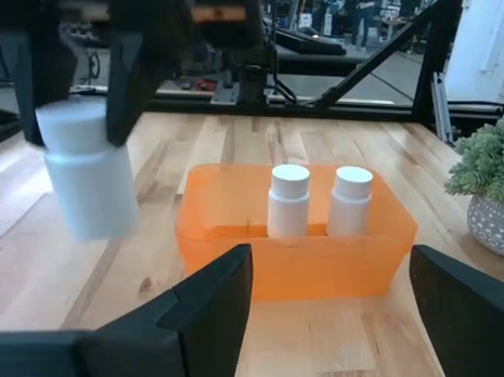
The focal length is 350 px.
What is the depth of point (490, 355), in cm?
6.8
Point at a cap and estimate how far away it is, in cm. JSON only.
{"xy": [354, 177], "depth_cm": 31.8}
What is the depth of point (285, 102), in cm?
72.8
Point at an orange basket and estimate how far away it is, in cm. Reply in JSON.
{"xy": [315, 265], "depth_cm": 26.6}
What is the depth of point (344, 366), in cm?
24.3
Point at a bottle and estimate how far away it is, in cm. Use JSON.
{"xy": [289, 195], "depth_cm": 31.1}
